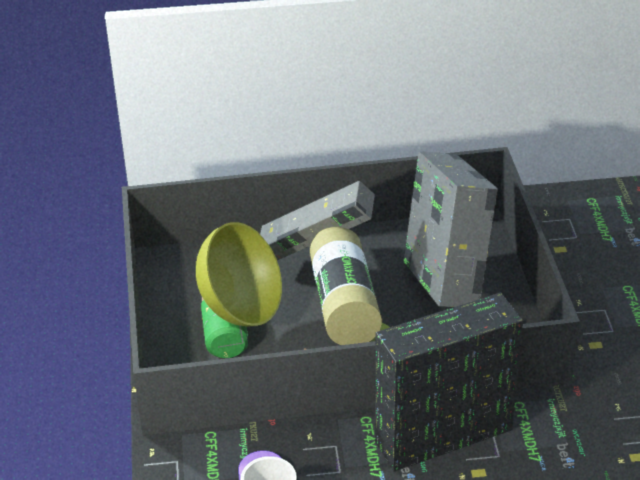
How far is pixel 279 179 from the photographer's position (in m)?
2.180

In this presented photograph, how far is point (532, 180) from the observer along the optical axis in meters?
2.625

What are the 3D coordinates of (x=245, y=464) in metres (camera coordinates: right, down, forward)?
(-0.098, 0.295, 1.863)

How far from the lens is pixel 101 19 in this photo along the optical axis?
4439 mm

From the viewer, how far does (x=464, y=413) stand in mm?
1857

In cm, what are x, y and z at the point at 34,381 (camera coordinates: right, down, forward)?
(-65.3, 32.4, 324.4)

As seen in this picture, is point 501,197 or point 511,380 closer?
point 511,380

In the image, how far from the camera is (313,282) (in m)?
2.156

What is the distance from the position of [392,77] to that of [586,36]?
1.114 feet

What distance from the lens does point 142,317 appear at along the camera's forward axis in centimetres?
210.4

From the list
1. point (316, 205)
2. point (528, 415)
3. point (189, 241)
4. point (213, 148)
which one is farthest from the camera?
point (213, 148)

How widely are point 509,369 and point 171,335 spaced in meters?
0.519

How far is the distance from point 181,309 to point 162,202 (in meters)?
0.176

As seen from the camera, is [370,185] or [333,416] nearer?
[333,416]

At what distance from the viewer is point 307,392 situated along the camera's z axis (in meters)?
1.923

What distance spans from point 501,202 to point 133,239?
0.585 meters

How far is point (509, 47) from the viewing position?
2430 mm
